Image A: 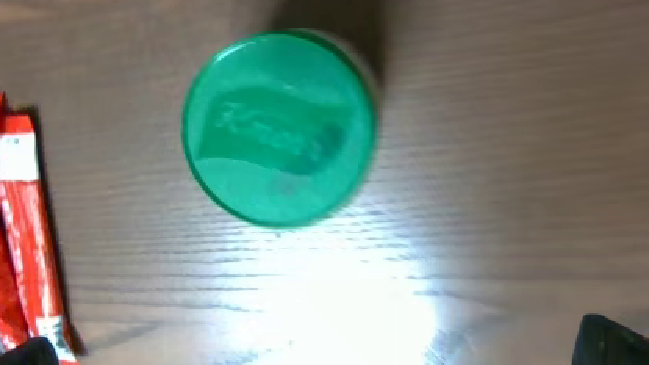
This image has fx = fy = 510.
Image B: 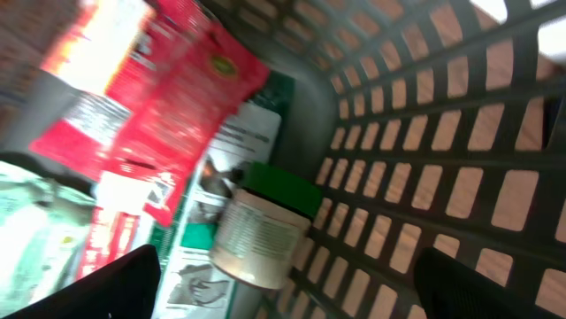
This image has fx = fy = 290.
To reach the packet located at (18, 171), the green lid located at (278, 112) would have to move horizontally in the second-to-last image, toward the left.
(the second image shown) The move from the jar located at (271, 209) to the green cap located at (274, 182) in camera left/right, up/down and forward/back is 0.2 cm to the right, 1.9 cm up and 0.8 cm forward.
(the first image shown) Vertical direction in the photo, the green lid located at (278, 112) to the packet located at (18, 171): down.
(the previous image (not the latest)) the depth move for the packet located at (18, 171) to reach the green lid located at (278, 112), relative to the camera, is closer
